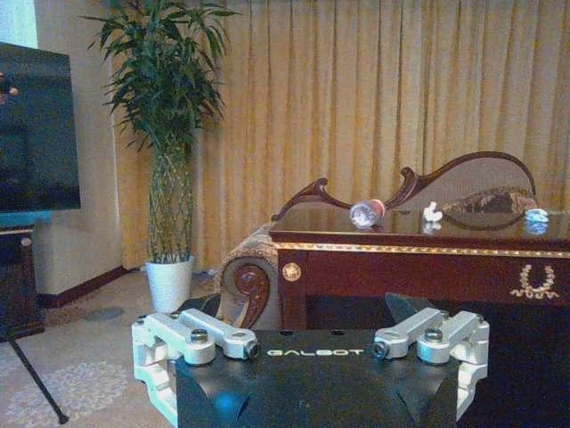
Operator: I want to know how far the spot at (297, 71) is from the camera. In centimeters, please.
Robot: 282.1cm
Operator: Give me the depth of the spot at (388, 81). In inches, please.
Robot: 107.6in
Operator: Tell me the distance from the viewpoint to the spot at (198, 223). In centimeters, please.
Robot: 301.2cm
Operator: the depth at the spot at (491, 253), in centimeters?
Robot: 76.8cm
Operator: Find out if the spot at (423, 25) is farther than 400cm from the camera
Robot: no
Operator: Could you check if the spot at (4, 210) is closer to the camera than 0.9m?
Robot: no
